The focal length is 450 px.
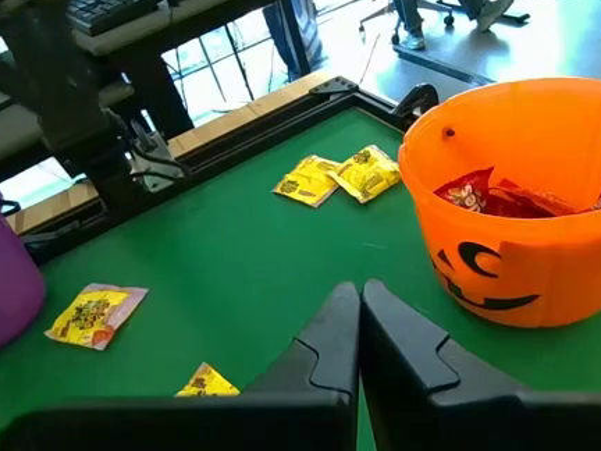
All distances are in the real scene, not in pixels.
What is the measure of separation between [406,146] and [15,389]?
16.91 inches

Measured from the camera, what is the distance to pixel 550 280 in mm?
281

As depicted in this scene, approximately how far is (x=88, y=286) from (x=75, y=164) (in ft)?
0.476

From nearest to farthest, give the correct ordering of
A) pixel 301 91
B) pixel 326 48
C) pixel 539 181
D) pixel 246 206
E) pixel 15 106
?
pixel 539 181
pixel 246 206
pixel 301 91
pixel 15 106
pixel 326 48

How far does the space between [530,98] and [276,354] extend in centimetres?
30.1

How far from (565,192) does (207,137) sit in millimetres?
541

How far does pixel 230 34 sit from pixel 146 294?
10.589 ft

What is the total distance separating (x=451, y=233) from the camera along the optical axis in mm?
292

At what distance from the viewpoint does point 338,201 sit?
52.9 centimetres

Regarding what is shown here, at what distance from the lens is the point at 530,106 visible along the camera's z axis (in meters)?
0.361

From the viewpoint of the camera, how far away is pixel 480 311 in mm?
337

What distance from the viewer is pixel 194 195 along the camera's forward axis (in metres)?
0.627

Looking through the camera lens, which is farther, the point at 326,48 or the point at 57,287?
the point at 326,48

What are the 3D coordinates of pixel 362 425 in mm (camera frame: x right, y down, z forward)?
(45, 145, 325)

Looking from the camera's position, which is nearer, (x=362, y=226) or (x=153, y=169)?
(x=362, y=226)

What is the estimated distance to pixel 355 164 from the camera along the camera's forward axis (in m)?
0.555

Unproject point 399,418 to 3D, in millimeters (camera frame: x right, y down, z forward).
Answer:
(15, 30, 69)

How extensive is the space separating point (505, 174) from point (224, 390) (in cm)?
30.4

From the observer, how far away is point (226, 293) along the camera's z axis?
46.5cm

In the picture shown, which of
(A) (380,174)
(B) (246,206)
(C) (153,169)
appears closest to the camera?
(A) (380,174)

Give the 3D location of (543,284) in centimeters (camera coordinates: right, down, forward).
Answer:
(15.7, 3.8, 28.4)

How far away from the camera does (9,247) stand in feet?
1.511

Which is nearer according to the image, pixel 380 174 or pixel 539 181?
pixel 539 181
